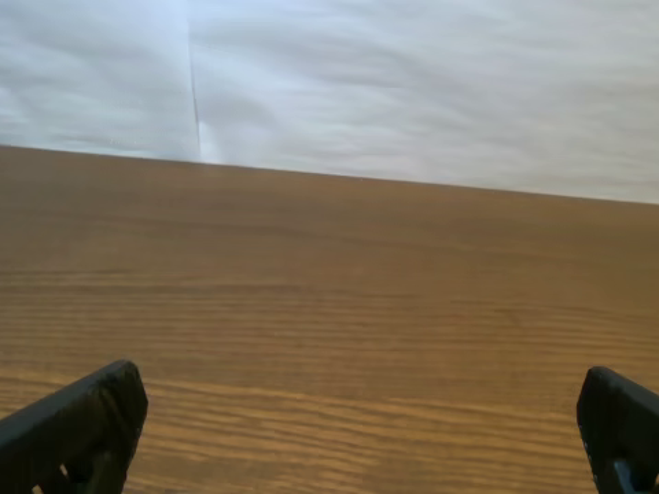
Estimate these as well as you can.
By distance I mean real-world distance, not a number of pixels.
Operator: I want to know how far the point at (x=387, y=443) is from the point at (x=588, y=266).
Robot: 0.327 m.
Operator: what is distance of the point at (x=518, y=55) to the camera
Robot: 0.534 m.
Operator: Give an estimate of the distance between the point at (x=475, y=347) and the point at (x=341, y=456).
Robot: 0.149 m.
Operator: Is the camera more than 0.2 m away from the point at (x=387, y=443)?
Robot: Yes.
